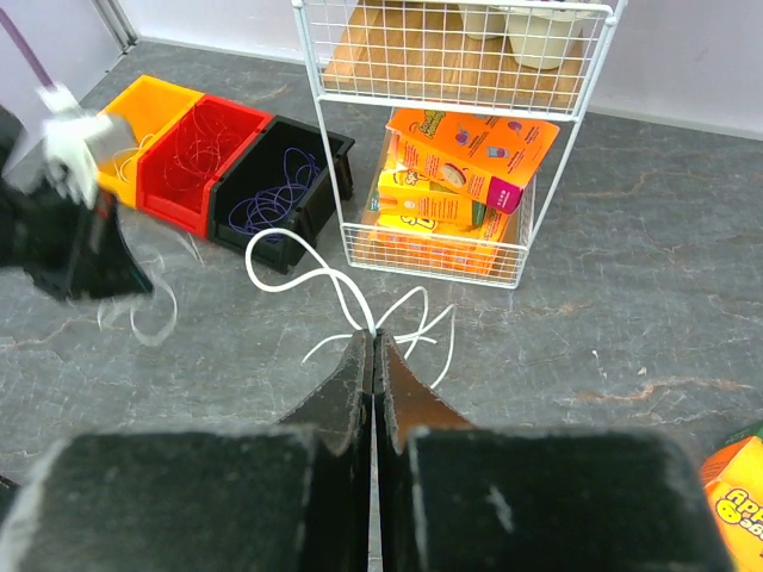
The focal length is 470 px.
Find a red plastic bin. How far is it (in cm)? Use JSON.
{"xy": [179, 172], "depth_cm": 63.0}
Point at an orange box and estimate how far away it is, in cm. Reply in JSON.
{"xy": [483, 157], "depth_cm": 44.6}
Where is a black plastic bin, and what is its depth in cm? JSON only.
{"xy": [255, 172], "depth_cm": 59.2}
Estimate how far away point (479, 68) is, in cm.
33.3
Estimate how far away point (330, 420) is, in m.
0.081
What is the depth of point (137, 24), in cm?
88.2
